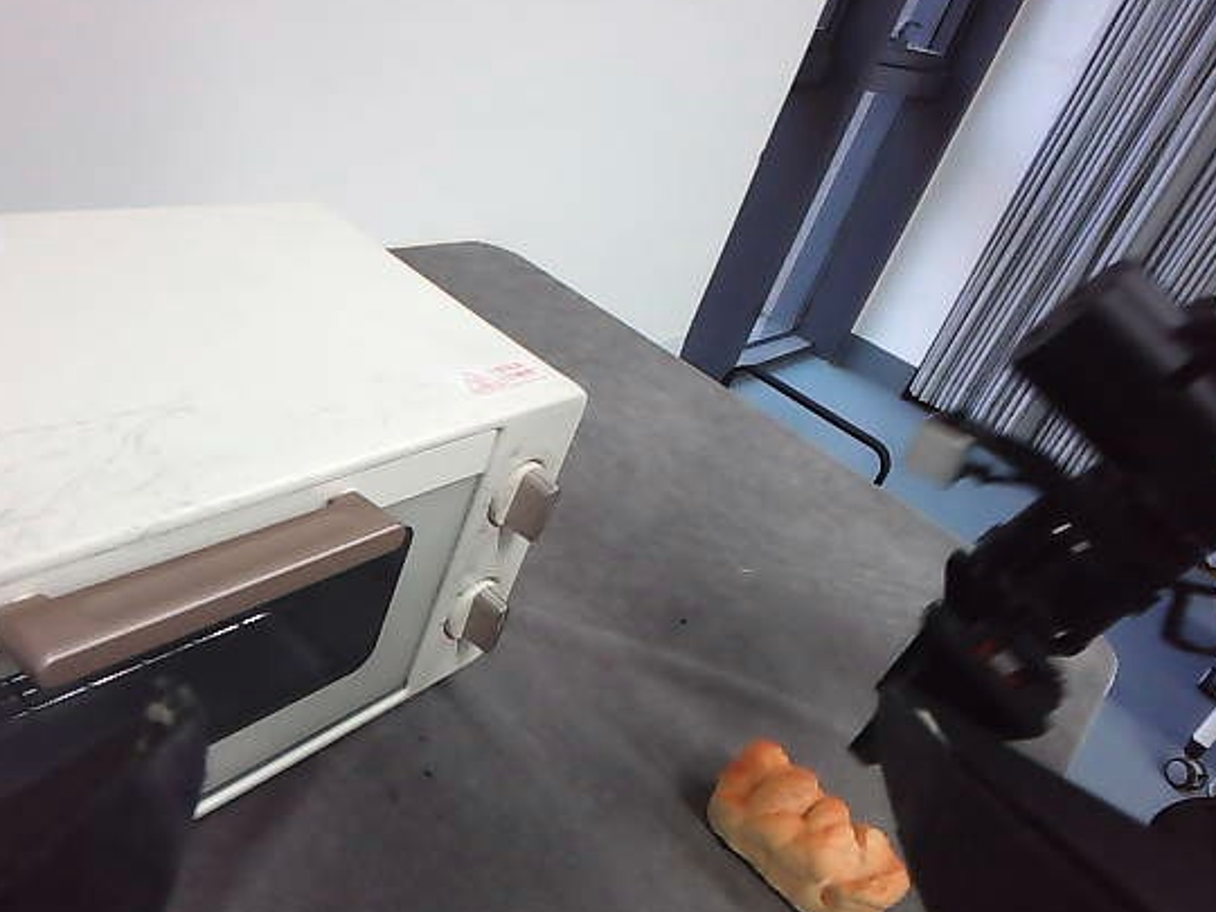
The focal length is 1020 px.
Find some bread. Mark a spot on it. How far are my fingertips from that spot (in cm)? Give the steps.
Where the fingertips would meet: at (552, 719), depth: about 12.3 cm
Bread: at (809, 836), depth: about 52.4 cm
Forward = object depth - fingertip depth = 52.4 - 12.3 = 40.1 cm
Right of the fingertips: about 13.4 cm
Down from the fingertips: about 15.6 cm
Distance = sqrt(forward^2 + right^2 + down^2) = sqrt(40.1^2 + 13.4^2 + 15.6^2) = 45.1 cm
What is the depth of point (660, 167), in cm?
144.2
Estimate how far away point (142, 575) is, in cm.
30.8
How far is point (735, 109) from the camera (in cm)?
150.7
